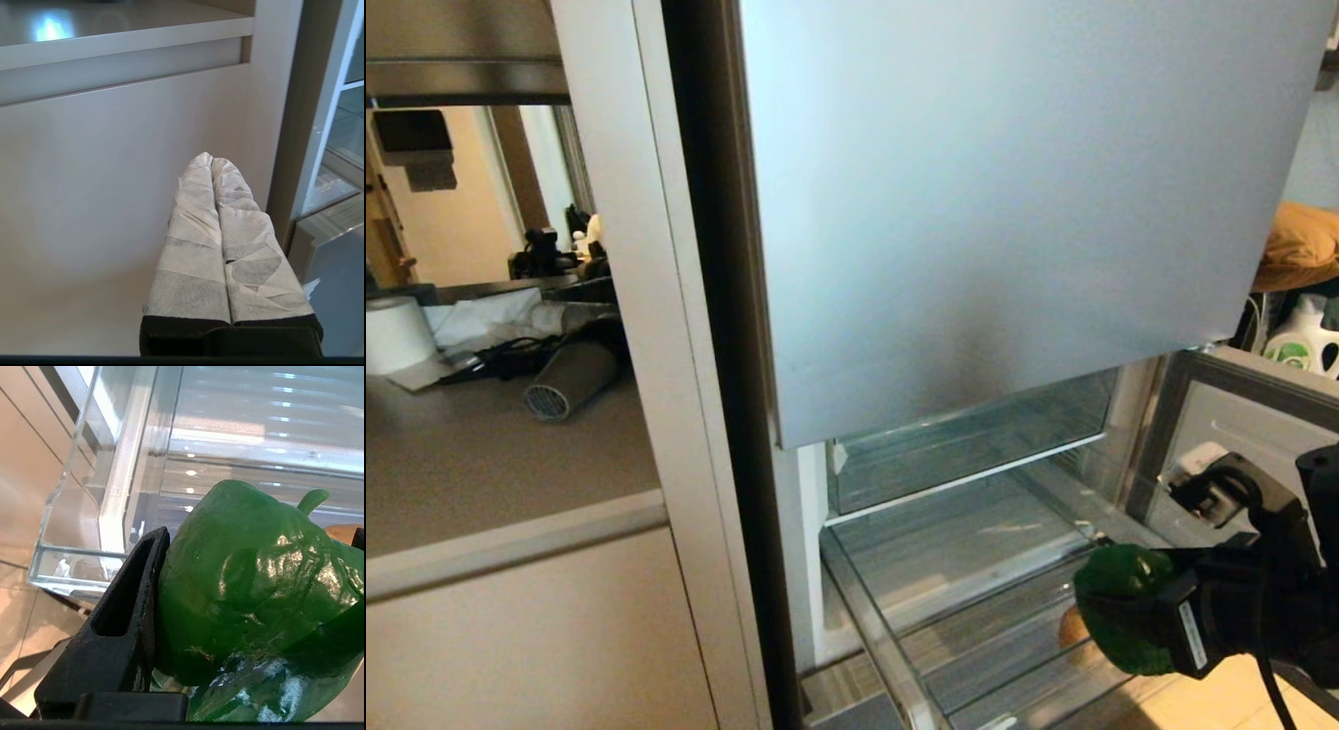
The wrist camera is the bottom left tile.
Quick one: depth of the spot at pixel (169, 495)?
(A) 17 in
(B) 49 in
(C) 29 in
(D) 84 in
A
Camera distance of the spot at pixel (354, 462)?
(A) 53 in
(B) 16 in
(C) 9 in
(D) 29 in
B
Tell me the distance from the viewpoint to the spot at pixel (338, 511).
(A) 10 in
(B) 15 in
B
is the spot at pixel (234, 452) further away than 40 in from cam
(A) Yes
(B) No
B
